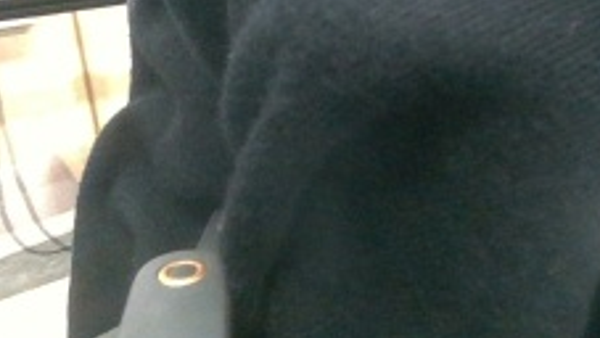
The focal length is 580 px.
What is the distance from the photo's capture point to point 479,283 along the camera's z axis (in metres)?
0.062

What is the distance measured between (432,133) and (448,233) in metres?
0.011

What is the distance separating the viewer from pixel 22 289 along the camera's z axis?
1438mm

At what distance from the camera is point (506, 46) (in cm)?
5.4

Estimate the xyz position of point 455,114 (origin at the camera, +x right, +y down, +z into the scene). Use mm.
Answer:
(16, -6, 57)

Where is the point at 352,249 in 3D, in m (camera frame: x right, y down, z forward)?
(0.006, 0.009, 0.065)

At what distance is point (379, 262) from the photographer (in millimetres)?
64

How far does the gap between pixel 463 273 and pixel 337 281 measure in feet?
0.048

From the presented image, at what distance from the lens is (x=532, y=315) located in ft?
0.206

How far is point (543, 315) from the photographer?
63 mm

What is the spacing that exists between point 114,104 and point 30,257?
0.447 metres

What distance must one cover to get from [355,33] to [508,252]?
0.094 ft

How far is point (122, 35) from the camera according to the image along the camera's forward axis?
148.9cm

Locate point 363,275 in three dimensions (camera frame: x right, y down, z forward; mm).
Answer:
(7, 12, 65)

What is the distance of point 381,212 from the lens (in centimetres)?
6.3

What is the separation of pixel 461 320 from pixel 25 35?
4.841 ft

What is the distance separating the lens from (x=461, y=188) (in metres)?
0.059
